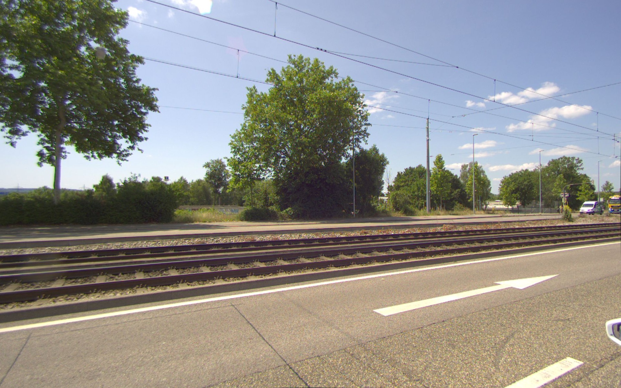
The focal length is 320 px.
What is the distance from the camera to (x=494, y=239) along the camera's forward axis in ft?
44.1

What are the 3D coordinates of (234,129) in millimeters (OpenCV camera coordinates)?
(-6855, -5646, 27845)

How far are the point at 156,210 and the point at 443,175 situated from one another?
3713cm

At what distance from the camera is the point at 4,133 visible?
831 inches

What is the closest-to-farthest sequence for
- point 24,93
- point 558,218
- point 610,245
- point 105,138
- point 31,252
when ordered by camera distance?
point 31,252
point 610,245
point 24,93
point 105,138
point 558,218

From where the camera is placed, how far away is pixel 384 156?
3519 cm

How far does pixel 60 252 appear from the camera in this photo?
8707 millimetres

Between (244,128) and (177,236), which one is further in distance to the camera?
(244,128)

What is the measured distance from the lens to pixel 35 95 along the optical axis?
18765 millimetres

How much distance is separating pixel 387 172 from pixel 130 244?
3093cm

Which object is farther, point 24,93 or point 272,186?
point 272,186

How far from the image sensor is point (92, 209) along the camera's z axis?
2062 centimetres

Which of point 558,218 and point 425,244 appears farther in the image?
point 558,218

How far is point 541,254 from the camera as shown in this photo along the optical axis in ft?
28.2

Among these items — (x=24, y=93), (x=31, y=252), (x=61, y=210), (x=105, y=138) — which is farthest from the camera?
(x=105, y=138)

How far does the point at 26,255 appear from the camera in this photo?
8372 millimetres

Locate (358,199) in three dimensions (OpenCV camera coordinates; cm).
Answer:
(493, 37, 3428)

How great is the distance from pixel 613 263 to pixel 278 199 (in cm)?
2717

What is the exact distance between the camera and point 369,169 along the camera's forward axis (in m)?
34.5

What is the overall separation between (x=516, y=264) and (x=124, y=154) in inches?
1034

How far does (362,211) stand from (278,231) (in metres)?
21.1

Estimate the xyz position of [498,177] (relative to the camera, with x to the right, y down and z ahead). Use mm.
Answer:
(35406, -3447, 60826)

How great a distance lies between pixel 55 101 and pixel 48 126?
177cm
